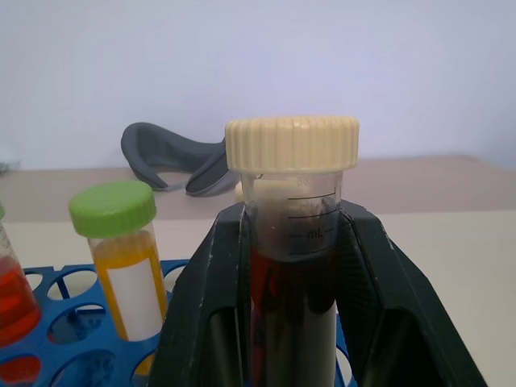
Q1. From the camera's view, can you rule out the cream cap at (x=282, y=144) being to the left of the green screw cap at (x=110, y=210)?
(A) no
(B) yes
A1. B

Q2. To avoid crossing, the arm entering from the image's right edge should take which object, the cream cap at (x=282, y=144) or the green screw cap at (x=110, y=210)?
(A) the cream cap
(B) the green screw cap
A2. A

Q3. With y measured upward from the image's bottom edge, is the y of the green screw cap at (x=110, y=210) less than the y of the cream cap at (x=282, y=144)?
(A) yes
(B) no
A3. A

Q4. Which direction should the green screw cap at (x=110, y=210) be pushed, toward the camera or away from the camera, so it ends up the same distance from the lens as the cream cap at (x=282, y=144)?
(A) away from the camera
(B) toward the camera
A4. B

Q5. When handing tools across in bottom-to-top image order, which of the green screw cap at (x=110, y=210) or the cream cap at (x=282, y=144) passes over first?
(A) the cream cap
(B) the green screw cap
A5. B

